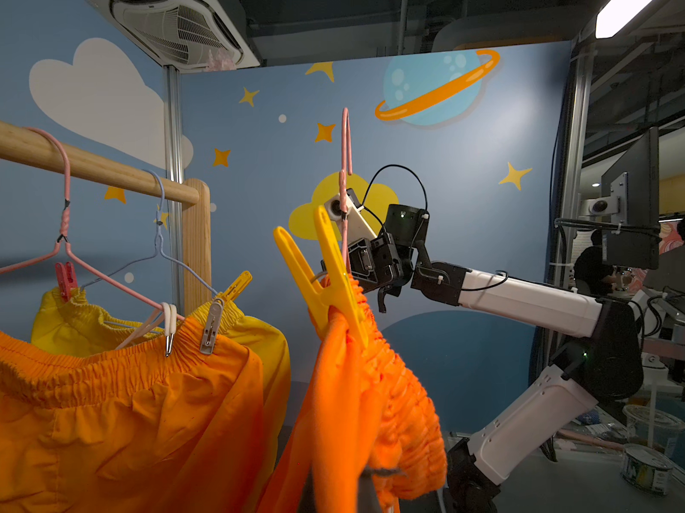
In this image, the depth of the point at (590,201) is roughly 696 mm.
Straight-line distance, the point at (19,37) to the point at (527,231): 1032 mm.
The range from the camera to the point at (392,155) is 752 mm.
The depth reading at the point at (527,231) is 738 mm.
